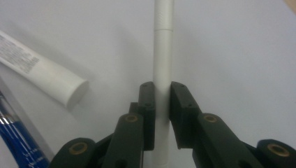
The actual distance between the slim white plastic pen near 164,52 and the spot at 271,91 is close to 6.4 inches.
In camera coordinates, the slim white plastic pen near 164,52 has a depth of 3.3 inches.
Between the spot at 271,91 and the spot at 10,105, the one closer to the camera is the spot at 10,105.
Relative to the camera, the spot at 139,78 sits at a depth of 5.8 inches.
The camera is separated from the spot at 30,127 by 4.9 inches.
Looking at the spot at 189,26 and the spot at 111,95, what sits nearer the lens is the spot at 111,95.
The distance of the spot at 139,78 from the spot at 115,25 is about 2.3 inches.
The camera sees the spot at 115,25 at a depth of 6.0 inches.
